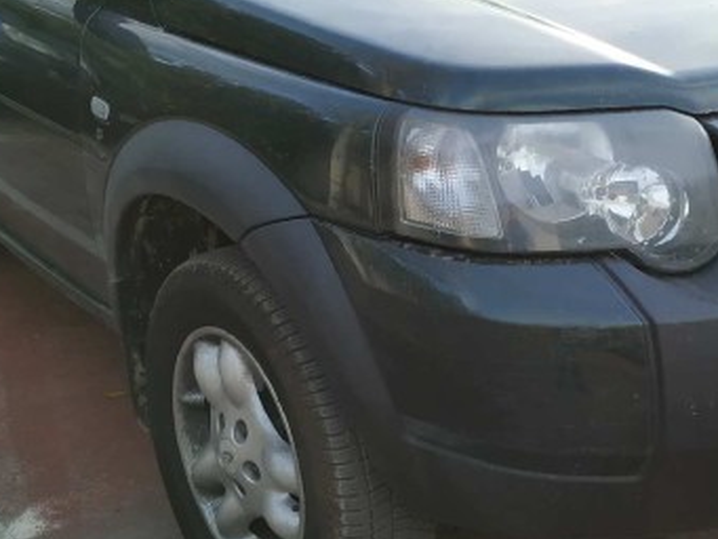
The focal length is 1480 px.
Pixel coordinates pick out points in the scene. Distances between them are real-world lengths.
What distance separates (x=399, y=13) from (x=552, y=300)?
646mm

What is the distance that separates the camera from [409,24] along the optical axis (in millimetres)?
2563

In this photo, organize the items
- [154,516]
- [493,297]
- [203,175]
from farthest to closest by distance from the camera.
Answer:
[154,516], [203,175], [493,297]

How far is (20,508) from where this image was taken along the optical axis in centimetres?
368

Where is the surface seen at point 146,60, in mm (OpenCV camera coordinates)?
(-439, -433, 3056)

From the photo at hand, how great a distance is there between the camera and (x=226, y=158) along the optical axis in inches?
108

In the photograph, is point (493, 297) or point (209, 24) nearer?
point (493, 297)

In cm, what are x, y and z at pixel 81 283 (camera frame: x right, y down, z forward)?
(-69, 3, 371)

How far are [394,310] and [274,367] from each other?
34cm

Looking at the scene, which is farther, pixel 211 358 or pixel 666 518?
pixel 211 358

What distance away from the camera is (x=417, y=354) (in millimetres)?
2368

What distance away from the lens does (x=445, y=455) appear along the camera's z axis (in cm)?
241

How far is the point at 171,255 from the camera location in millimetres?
3168

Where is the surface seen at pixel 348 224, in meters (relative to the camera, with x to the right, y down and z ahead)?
(-0.02, -0.08, 2.48)

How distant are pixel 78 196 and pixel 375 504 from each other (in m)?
1.22

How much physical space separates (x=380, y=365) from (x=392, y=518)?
0.39 m

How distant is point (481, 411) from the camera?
234 centimetres

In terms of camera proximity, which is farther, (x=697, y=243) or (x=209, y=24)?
(x=209, y=24)

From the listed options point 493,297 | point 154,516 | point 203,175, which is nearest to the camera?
point 493,297

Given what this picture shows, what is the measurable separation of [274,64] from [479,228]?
1.90 ft

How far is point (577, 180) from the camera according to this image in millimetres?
2338

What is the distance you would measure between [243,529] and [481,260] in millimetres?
1005

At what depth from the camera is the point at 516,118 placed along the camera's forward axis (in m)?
2.35
